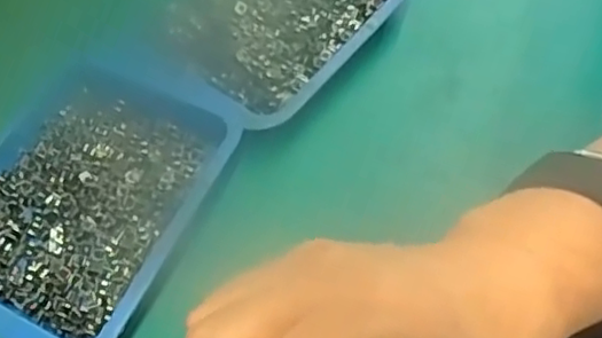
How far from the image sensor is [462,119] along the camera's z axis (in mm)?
404

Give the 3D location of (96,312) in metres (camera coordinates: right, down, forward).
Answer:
(-0.096, 0.067, 0.329)

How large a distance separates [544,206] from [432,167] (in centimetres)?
13.3

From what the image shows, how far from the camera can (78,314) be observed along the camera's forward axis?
0.33m

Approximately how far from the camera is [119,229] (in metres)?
0.35

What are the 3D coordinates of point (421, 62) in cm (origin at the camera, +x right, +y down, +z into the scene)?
(7.0, -6.3, 42.5)

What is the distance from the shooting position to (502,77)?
0.42 meters

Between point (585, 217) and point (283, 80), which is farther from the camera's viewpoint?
point (283, 80)

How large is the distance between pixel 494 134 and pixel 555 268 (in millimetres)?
166

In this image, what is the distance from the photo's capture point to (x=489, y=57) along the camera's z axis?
428mm

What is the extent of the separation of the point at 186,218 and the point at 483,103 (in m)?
0.18

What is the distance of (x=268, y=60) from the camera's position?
389mm

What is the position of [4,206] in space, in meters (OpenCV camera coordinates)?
(-0.151, 0.020, 0.352)

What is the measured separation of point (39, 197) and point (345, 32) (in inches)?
7.45

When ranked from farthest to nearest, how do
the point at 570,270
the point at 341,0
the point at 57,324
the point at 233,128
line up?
the point at 341,0 → the point at 233,128 → the point at 57,324 → the point at 570,270

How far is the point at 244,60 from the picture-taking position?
38.7 cm

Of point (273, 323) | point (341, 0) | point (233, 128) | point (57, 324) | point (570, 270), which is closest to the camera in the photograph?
point (273, 323)

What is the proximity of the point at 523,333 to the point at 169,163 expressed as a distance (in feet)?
0.67

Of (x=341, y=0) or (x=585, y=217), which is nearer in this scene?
(x=585, y=217)

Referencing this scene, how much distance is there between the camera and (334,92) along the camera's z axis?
39.9 centimetres

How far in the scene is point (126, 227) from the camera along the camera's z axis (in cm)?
35.0

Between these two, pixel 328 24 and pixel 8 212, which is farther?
pixel 328 24

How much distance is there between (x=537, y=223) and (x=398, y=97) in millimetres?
160
